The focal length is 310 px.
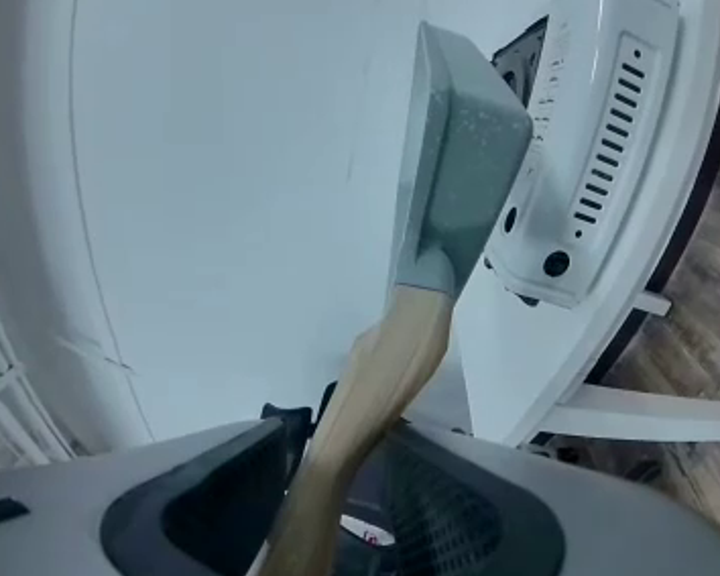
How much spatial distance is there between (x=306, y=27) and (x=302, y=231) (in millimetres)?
550

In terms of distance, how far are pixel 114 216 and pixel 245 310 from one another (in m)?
0.633

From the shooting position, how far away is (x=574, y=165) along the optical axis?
185mm

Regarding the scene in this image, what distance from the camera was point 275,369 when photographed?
3.888 feet

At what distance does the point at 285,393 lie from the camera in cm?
124.8

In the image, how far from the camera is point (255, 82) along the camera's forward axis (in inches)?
26.81

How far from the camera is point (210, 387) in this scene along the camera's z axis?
1323 millimetres

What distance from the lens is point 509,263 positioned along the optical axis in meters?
0.246

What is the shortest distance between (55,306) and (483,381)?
2082 mm

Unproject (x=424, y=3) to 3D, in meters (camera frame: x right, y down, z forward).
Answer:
(0.163, -0.655, 0.547)

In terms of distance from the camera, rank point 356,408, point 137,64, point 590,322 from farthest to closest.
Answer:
point 137,64, point 590,322, point 356,408

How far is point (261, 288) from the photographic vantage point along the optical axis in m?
1.001

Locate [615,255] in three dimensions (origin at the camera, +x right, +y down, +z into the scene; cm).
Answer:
(20.4, -2.3, 20.9)

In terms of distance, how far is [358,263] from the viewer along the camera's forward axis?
0.909 metres

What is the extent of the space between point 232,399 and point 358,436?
1.450 m

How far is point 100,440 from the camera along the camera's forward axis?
2.083 metres

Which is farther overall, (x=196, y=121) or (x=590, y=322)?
(x=196, y=121)

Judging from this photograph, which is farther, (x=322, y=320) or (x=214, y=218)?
(x=322, y=320)

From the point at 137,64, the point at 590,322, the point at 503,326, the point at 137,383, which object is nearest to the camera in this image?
the point at 590,322

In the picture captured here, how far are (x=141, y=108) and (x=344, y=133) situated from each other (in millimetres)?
666

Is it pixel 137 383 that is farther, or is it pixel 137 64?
pixel 137 383

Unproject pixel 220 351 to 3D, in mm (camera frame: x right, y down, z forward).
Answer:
(-573, 267, 1187)

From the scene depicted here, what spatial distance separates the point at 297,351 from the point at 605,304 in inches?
40.06
